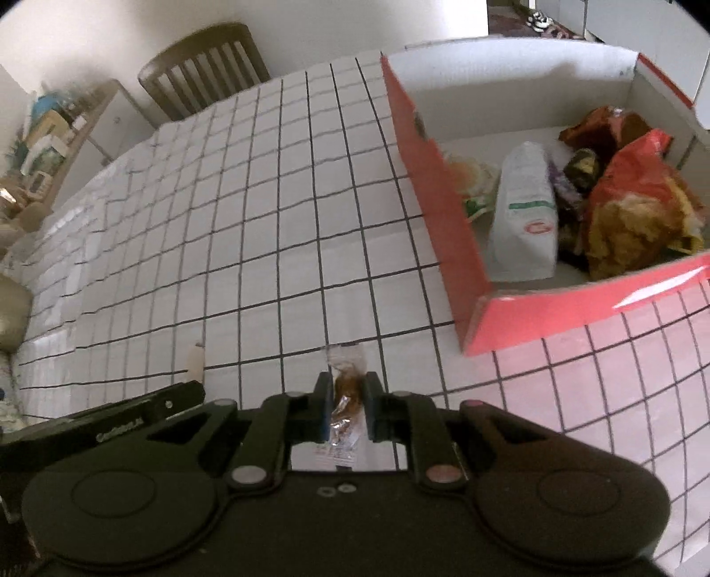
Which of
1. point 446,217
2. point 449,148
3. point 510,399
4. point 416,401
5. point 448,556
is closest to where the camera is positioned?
point 448,556

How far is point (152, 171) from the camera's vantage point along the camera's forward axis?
0.413m

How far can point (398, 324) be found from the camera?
236mm

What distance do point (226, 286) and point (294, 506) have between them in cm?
26.6

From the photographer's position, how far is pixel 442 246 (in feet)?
0.681

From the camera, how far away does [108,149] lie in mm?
731

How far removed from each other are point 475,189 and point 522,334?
0.368 ft

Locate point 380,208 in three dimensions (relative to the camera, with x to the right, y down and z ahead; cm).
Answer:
(2.7, -8.2, 27.7)

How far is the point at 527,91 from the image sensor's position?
22.6cm

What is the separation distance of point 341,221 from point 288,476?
0.816ft

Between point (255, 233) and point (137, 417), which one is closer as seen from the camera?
point (137, 417)

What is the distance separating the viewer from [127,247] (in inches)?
14.25

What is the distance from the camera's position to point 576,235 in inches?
7.72

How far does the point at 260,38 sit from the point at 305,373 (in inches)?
42.88

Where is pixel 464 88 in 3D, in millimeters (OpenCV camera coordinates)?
(99, -185, 229)

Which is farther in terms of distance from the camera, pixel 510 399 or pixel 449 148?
pixel 449 148

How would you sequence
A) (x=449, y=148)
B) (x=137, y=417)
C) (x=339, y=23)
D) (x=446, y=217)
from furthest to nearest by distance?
1. (x=339, y=23)
2. (x=449, y=148)
3. (x=446, y=217)
4. (x=137, y=417)

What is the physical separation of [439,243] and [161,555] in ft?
0.716

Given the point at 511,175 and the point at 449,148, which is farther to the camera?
the point at 449,148

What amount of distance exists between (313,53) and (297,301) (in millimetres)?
1044

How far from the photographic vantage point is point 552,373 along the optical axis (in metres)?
0.194

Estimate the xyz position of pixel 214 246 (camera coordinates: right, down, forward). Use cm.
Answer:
(-13.6, -5.7, 31.2)

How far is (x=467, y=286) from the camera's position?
155 mm
